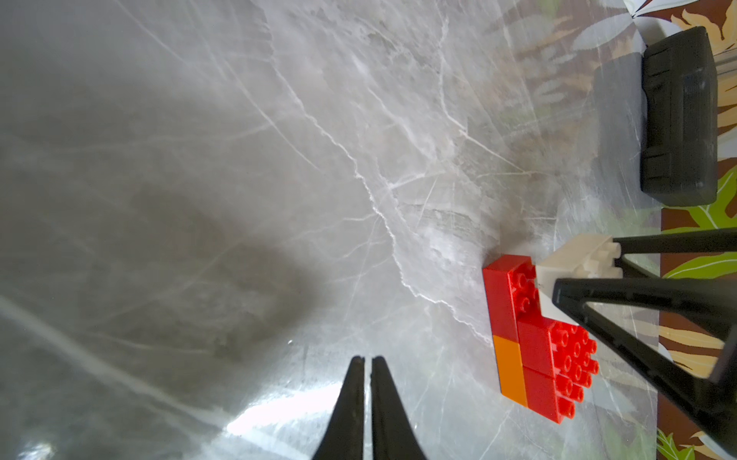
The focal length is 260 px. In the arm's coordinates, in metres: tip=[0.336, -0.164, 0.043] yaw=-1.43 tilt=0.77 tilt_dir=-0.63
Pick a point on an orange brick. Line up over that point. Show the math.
Orange brick: at (505, 347)
Where the gripper would land: (329, 346)
Error right in the picture: about 0.135 m
Error up in the picture: about -0.025 m
Picture right, in the arm's axes = (cos(yaw), sin(yaw)) = (cos(-1.43), sin(-1.43)) = (0.140, -0.990)
Picture up, in the arm's axes = (-sin(yaw), cos(yaw)) = (0.990, 0.140)
Move = error right * picture right + error up * picture up = 0.135 * (0.140, -0.990) + (-0.025) * (0.990, 0.140) = (-0.006, -0.137) m
Goal = tip + move = (0.336, -0.164) + (-0.006, -0.137) = (0.330, -0.301) m
Distance to move = sqrt((-0.006)^2 + (-0.137)^2) = 0.137 m
Lined up already (within 0.02 m)? 0.137 >= 0.02, so no
